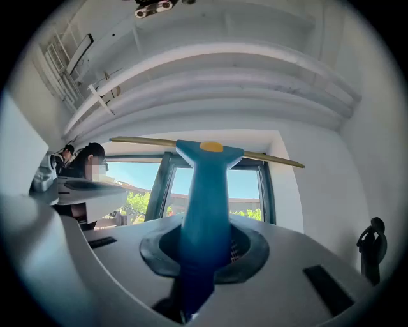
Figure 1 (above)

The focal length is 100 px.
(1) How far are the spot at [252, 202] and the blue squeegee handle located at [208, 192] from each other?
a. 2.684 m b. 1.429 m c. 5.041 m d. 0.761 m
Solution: d
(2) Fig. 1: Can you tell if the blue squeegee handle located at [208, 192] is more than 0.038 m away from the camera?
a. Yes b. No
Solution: a
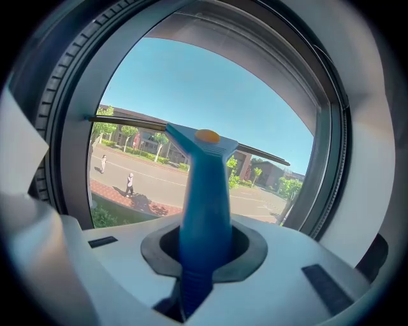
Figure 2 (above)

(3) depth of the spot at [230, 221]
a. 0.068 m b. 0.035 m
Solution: a
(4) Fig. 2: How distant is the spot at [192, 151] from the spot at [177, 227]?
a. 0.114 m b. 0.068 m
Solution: b
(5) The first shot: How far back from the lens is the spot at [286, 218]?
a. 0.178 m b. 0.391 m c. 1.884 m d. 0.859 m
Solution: b
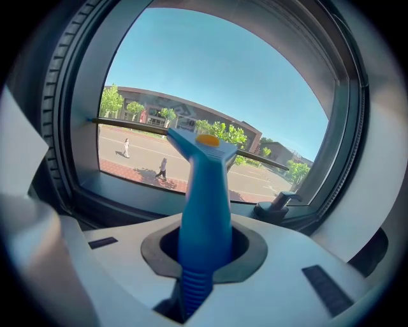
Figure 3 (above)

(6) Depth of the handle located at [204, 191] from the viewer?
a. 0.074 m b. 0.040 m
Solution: a
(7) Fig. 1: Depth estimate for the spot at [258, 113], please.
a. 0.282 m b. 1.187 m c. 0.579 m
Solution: c
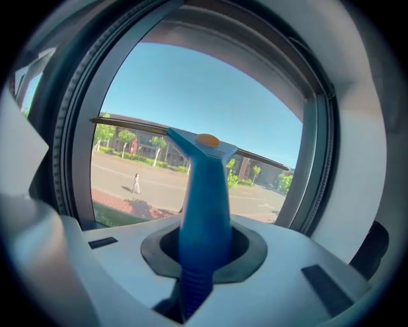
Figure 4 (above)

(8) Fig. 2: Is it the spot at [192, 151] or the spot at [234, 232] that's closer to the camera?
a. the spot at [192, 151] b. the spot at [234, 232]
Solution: b
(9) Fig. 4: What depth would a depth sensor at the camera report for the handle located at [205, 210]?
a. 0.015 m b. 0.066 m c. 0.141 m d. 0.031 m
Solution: b
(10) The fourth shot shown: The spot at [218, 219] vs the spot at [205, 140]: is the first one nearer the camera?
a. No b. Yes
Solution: b
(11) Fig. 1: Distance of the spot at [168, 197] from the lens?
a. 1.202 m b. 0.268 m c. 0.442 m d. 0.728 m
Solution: d
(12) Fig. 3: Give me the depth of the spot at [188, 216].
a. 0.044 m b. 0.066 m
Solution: b
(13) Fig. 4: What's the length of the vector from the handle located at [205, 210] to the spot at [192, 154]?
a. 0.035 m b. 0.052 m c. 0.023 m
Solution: b
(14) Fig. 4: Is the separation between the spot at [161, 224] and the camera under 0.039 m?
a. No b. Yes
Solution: a
